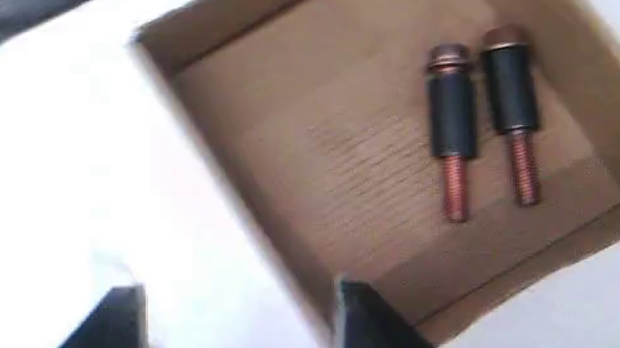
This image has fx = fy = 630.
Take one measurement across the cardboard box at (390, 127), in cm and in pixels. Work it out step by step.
True span ~ 15.8 cm
Edge pixels: (249, 212), (589, 10)
Span in the image = sqrt((589 - 249)**2 + (212 - 10)**2) = 395 px
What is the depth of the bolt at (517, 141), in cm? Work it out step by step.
True span ~ 7.9 cm
Edge pixels: (502, 27), (527, 206)
Span in the image = sqrt((527 - 502)**2 + (206 - 27)**2) = 181 px
Distance from the camera = focal length * true span / span in the image = 630 * 7.9 / 181 = 27.5 cm
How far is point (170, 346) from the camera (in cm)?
28.2
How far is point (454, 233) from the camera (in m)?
0.276
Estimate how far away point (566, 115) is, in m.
0.279
